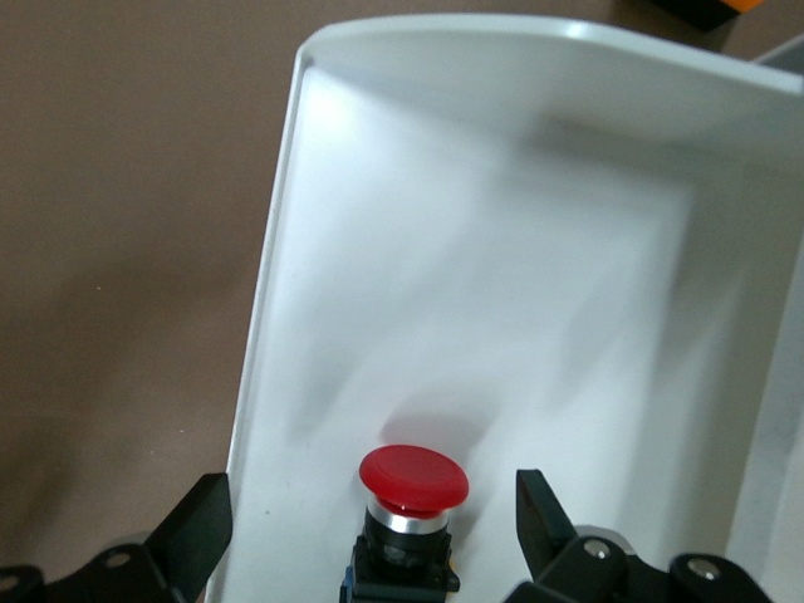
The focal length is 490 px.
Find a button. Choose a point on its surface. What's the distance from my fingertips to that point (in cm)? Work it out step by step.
Where the fingertips would meet: at (372, 480), depth ≈ 16.4 cm
Button: at (413, 478), depth ≈ 16.9 cm
Ahead = object depth − fingertip depth = 16.9 − 16.4 = 0.5 cm
Right of the fingertips ≈ 1.4 cm
Down from the fingertips ≈ 0.1 cm
Total distance = √(ahead² + right² + down²) = √(0.5² + 1.4² + 0.1²) = 1.5 cm
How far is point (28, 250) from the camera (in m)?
0.31
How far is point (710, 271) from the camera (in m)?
0.19
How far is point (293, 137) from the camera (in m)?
0.17
